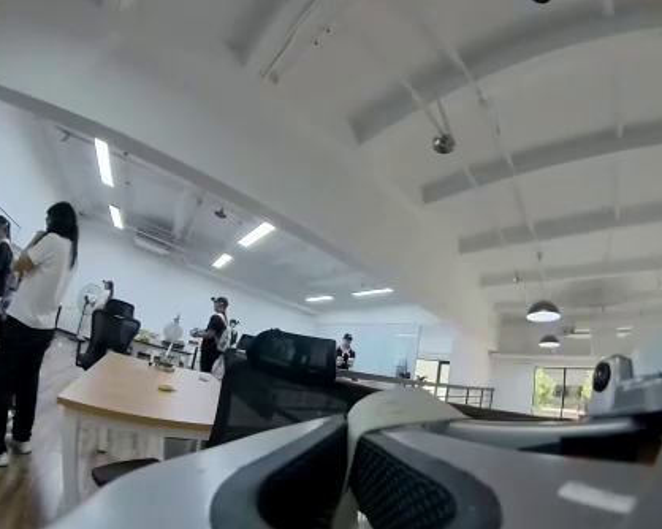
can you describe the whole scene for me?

it's a big indoor room with white walls, a high white ceiling and several lights on. a few people are standing around, and there's a light wood table with black chairs near it. parts of a grey and black device fill the bottom of the view.

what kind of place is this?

a bright, open office or workshop

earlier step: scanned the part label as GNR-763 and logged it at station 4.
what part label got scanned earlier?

the part label scanned was GNR-763.

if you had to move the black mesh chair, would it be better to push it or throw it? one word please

push

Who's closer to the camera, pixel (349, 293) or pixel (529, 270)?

pixel (529, 270)

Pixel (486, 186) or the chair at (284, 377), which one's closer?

chair at (284, 377)

